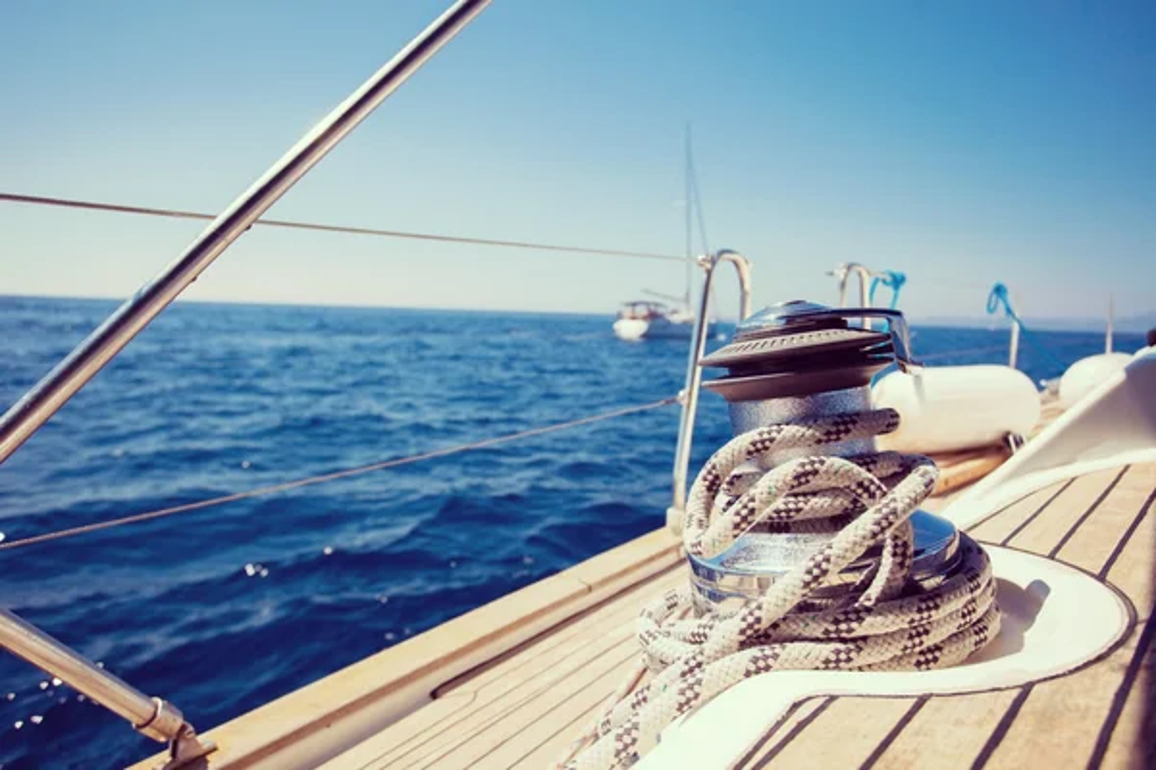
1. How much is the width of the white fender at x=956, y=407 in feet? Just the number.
0.7
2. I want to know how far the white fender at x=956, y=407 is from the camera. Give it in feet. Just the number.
6.9
